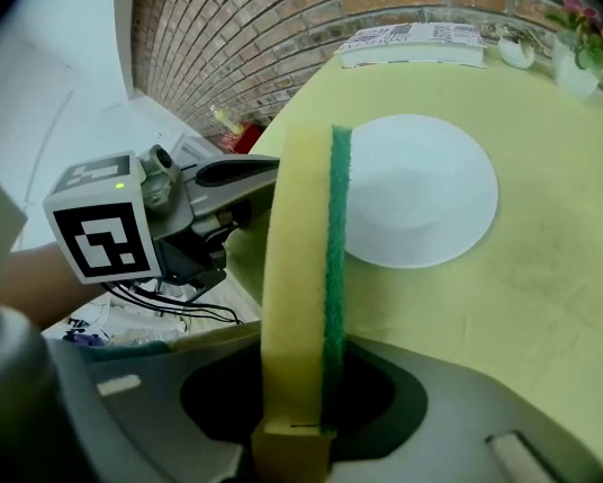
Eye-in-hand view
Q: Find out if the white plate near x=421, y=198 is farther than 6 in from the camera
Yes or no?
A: no
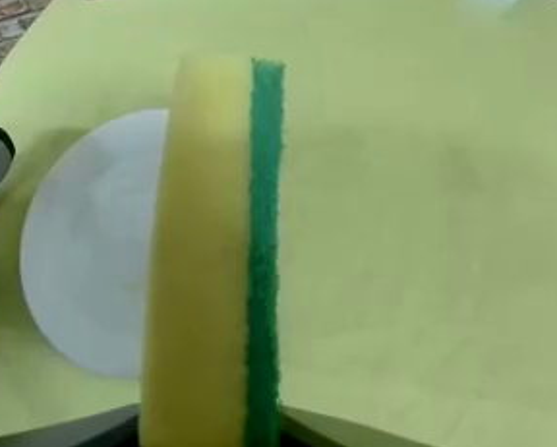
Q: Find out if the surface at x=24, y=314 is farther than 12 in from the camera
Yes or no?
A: no
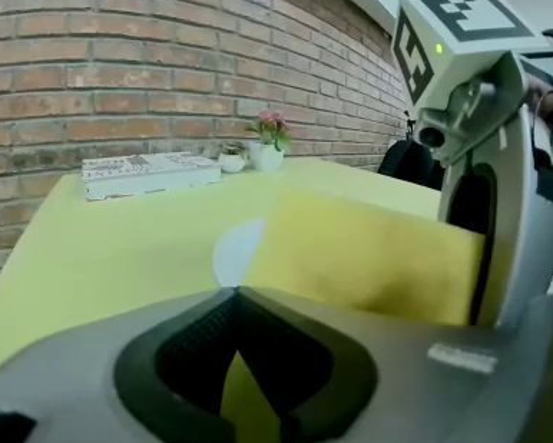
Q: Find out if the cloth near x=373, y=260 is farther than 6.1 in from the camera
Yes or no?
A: no
